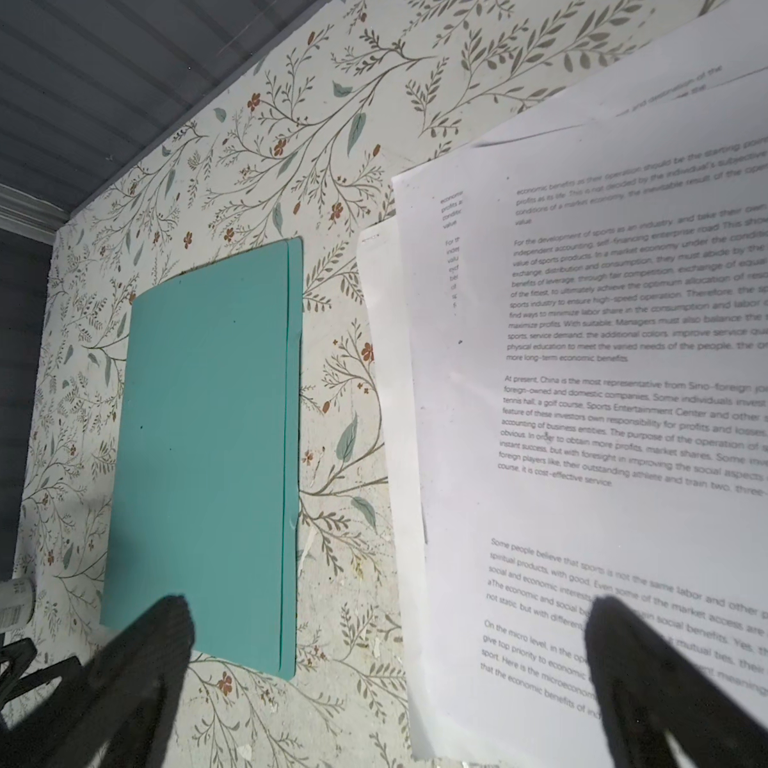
Q1. With a horizontal ruler's zero at the left edge of the photo, which has the larger reading, the page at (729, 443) or the folder?
A1. the page

Q2. After rotating the frame by 180°, which direction from the folder, left or right, would you look to find the page?
A2. left

Q3. Which of the folder or the page could the wrist camera touch with a shorter straight move?
A3. the page

